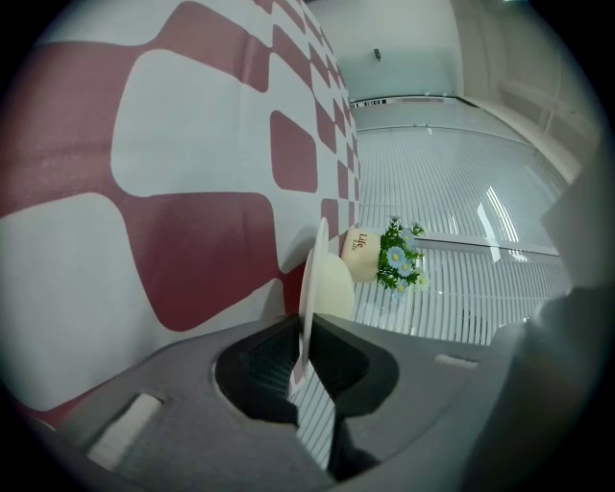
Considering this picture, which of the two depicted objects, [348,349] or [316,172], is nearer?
[348,349]

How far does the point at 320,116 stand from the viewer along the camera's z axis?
0.544 feet

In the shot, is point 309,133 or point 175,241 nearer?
point 175,241

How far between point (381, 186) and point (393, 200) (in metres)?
0.109

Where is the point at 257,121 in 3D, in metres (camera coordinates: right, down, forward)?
(-0.033, -0.085, 0.080)

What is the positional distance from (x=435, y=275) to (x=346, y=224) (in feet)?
1.146

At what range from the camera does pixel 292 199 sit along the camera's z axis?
130mm

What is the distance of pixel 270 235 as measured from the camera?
10.8 cm

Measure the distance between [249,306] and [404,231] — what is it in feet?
0.952

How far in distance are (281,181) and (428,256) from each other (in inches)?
20.90

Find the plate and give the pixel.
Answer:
(318, 283)

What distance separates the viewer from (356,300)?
1.391ft

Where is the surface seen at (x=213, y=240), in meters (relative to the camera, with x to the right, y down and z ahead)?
(-0.047, -0.002, 0.068)

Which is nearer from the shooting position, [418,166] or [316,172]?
[316,172]

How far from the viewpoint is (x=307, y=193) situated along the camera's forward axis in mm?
154

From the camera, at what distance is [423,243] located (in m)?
0.417

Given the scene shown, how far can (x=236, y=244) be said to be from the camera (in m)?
0.082

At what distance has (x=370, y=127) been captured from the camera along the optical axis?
1.024 meters
